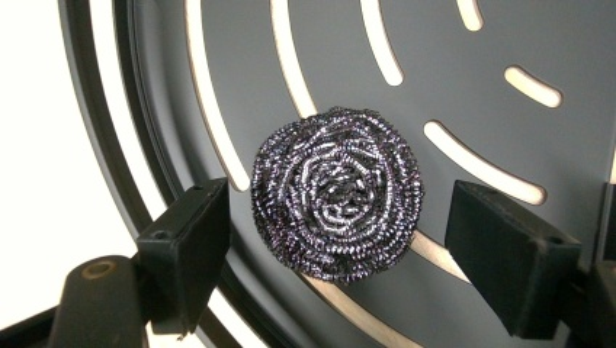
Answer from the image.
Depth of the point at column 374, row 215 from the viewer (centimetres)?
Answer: 9.7 cm
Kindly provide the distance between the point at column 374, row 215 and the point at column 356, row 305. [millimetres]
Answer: 59 mm
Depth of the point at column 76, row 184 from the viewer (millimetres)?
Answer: 150 mm
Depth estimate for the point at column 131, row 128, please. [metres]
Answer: 0.148 m
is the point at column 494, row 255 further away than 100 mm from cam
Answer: nope
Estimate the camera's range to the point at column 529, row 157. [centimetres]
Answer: 13.2 cm
